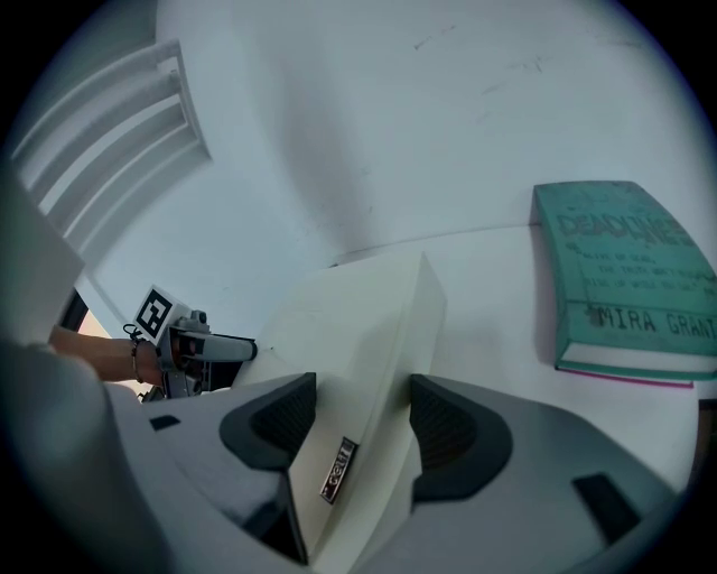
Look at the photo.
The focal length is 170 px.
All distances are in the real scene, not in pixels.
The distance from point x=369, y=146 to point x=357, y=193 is 11.8 cm.
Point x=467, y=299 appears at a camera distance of 19.8 cm.
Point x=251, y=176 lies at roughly 56.2 cm from the camera.
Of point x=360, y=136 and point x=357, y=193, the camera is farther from point x=357, y=193.
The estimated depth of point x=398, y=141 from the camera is 24.1 cm.
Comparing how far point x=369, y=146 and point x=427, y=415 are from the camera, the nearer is point x=427, y=415.
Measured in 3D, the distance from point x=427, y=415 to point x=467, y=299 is 17.4 cm.
